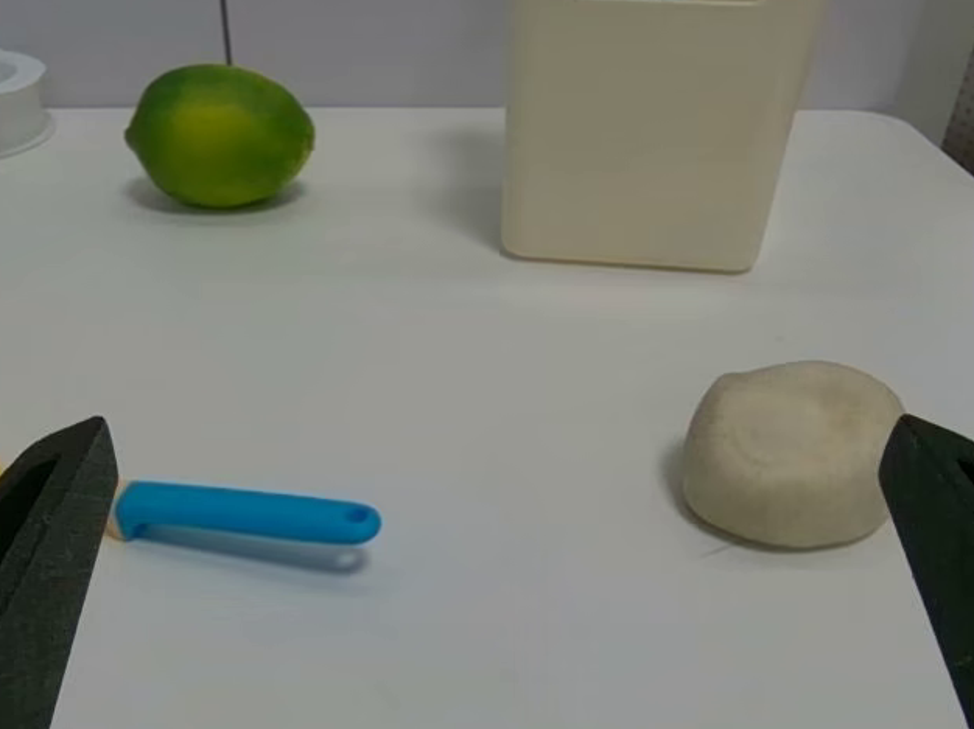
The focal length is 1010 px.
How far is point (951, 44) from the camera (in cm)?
58.7
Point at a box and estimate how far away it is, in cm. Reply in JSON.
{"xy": [655, 114], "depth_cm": 38.1}
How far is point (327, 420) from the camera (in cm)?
34.6
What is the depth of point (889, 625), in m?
0.267
